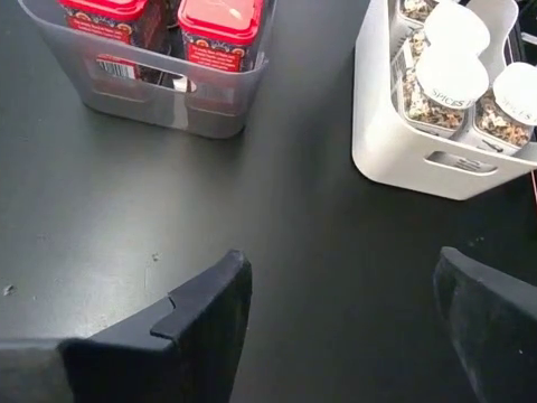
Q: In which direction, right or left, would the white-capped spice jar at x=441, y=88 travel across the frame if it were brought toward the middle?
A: left
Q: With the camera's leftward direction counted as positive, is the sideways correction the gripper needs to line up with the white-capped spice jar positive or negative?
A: negative
